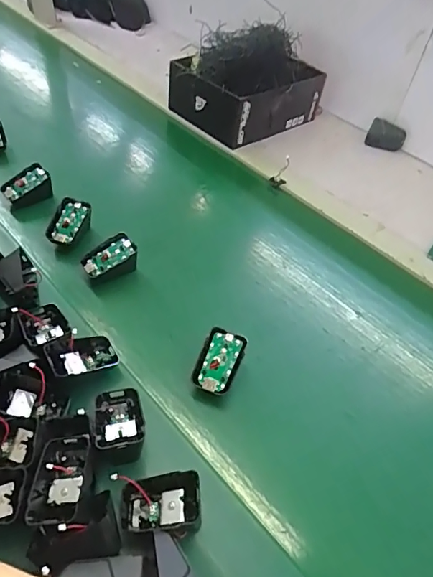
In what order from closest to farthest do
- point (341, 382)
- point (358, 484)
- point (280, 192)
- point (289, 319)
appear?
1. point (358, 484)
2. point (341, 382)
3. point (289, 319)
4. point (280, 192)

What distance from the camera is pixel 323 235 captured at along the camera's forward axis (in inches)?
27.26

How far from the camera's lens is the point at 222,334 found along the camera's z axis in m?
0.480

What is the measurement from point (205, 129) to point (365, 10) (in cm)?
35.1

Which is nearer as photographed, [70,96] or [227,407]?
[227,407]

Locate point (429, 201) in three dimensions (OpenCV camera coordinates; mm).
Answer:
(366, -148, 780)

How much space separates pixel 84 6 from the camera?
1302 mm

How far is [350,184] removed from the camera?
0.790m

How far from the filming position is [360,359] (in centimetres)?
52.3

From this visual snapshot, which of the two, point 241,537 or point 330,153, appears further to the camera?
point 330,153

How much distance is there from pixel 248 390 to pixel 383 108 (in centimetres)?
67.7

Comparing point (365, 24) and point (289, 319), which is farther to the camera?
point (365, 24)

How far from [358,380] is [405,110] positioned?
0.591 metres

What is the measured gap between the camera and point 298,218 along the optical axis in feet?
2.393

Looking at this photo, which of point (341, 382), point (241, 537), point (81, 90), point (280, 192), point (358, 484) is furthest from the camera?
point (81, 90)

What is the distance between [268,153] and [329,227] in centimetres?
21.1

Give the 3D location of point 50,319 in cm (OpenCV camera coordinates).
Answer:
(-18.5, 3.5, 48.7)

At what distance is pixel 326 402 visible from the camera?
476 mm

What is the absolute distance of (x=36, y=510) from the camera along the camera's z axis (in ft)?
1.094

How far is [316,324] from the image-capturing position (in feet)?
1.809

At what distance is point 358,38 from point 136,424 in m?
0.810

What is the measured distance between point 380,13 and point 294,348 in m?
0.656

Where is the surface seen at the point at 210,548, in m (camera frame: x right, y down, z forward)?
(-0.005, 0.219, 0.360)
